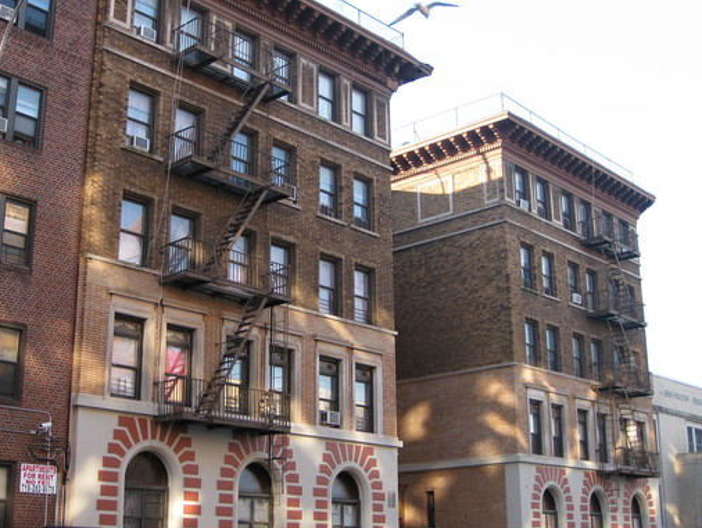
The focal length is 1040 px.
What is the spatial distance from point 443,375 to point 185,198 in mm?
17953

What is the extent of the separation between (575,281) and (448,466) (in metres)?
11.2

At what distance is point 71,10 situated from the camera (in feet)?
93.6

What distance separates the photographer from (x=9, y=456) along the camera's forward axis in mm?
24467

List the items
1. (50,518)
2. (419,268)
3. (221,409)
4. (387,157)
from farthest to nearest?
(419,268) → (387,157) → (221,409) → (50,518)

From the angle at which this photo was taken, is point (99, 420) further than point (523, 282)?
No

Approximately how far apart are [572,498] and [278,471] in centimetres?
1778

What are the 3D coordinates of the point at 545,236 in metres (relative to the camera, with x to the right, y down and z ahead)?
(8.66, -1.20, 46.56)

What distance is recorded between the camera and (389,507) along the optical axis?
34.9 meters

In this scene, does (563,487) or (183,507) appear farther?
(563,487)

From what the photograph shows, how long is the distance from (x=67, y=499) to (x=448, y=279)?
931 inches

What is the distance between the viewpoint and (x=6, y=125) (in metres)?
26.1

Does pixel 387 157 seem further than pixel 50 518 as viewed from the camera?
Yes

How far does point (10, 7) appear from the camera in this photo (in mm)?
26881

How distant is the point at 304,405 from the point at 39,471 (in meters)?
10.3

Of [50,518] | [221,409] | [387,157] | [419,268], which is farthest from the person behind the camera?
[419,268]

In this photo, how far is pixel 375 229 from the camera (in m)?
37.1

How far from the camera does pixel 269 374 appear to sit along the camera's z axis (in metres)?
31.6

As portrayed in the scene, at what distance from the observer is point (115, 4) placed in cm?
2987

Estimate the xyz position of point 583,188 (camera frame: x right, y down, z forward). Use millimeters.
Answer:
(11128, -3622, 50243)

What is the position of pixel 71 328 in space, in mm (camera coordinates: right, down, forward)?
(-7224, 1667, 26697)

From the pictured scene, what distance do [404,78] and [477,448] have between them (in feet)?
49.7

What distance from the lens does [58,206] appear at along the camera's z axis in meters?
27.0
